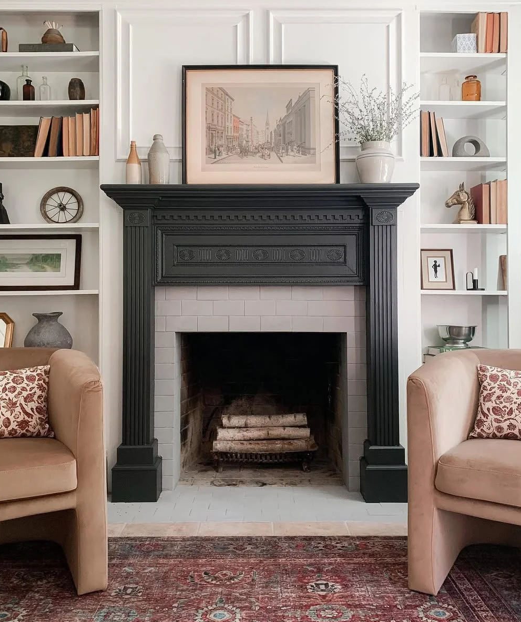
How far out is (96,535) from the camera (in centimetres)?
174

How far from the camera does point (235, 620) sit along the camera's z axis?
1.60m

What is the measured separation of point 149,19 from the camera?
2.95 meters

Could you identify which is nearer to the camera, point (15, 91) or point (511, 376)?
point (511, 376)

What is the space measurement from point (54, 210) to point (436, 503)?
2.64m

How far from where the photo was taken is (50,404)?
6.98ft

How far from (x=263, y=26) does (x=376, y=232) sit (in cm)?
133

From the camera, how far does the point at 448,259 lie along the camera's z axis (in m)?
3.23

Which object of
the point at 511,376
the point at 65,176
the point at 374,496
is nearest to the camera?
the point at 511,376

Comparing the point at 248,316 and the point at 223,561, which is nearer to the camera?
the point at 223,561

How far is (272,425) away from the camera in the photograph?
10.7 feet

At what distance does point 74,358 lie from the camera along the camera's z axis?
2156 millimetres

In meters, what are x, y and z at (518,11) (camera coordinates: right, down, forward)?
(1.47, -1.71, 3.03)

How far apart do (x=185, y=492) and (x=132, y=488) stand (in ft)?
0.96

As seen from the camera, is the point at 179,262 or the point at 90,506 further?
the point at 179,262

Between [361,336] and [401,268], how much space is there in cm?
44

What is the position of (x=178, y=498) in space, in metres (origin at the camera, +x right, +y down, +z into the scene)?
(-0.43, 0.99, 2.77)

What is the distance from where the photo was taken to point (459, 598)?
1720mm

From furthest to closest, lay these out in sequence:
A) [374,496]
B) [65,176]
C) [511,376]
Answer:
[65,176] > [374,496] > [511,376]

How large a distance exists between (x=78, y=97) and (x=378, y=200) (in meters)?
1.79

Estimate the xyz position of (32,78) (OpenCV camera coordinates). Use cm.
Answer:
(-138, -140, 321)

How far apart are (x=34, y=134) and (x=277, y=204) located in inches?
61.0

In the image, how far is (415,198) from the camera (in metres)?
2.94
